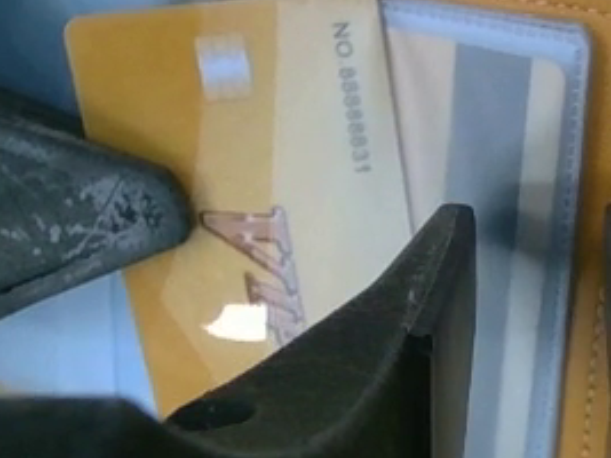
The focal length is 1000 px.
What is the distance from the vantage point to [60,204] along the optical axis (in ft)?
0.571

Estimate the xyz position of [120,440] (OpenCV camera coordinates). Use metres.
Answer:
(-0.006, 0.007, 0.039)

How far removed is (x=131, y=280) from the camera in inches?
7.49

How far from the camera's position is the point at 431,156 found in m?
0.161

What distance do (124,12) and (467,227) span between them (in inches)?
2.88

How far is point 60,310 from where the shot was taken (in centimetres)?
21.6

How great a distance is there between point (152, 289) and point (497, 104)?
2.88 inches

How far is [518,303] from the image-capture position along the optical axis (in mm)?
161

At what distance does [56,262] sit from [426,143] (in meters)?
0.064

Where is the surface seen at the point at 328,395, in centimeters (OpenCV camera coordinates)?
(0.2, 1.3, 8.2)

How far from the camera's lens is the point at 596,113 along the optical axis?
143 millimetres

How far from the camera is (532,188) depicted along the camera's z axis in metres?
0.153

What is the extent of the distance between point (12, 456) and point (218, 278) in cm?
14.7

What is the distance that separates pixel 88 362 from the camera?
0.218 m

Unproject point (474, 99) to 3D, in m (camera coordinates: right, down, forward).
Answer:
(0.026, -0.020, 0.154)

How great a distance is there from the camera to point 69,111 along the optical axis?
20.0 cm
